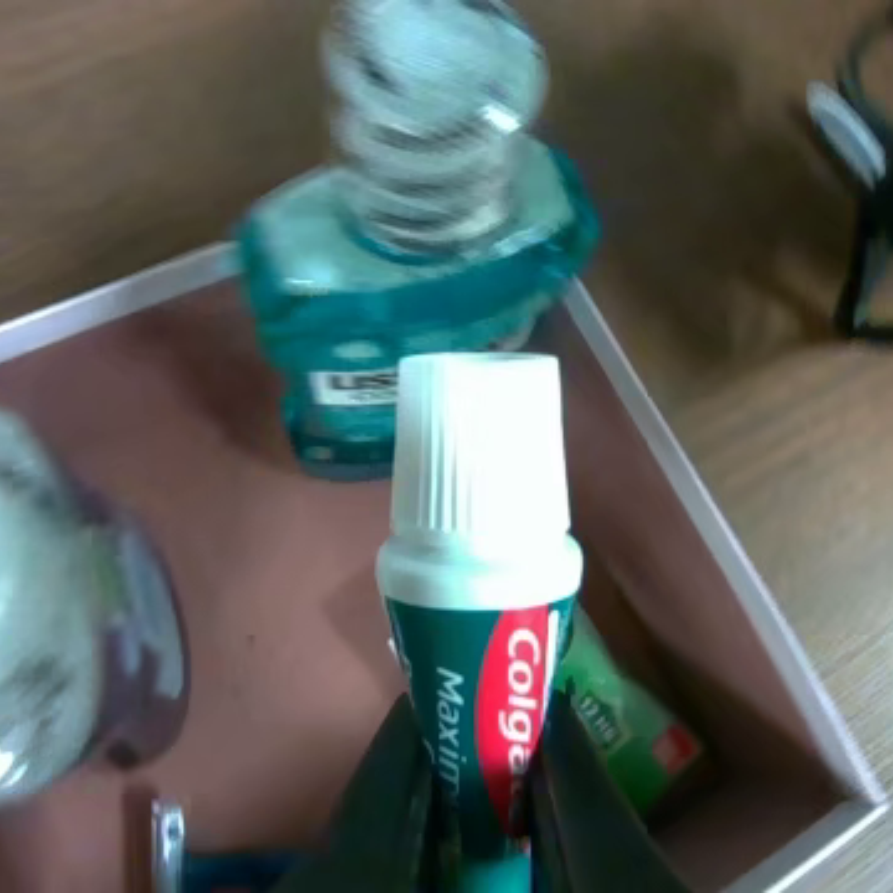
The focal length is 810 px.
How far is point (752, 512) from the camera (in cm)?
29.6
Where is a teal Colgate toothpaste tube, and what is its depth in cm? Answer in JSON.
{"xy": [479, 556], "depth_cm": 7.6}
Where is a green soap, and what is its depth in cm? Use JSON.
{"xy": [651, 747], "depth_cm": 24.5}
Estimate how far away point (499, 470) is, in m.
0.08
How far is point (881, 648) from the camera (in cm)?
28.6
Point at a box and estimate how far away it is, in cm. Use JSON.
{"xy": [127, 368], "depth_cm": 23.1}
